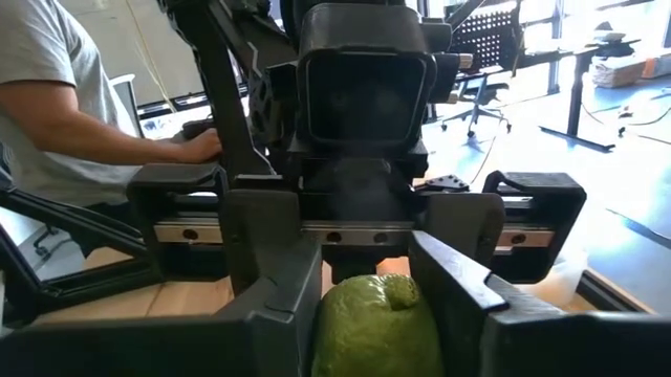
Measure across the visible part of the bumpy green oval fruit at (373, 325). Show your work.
Physical size: about 2.8 cm
Opposite edges: (318, 325), (434, 325)
Size in pixels = 434 - 318 = 116 px
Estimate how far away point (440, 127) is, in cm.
354.4
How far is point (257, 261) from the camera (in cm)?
12.9
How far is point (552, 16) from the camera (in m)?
3.54
